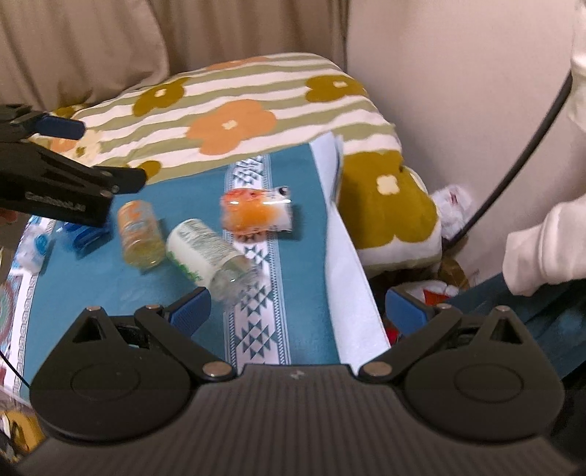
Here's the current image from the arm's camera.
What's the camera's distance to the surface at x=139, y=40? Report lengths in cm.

79.0 centimetres

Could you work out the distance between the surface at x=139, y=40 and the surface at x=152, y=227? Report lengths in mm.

1016 millimetres

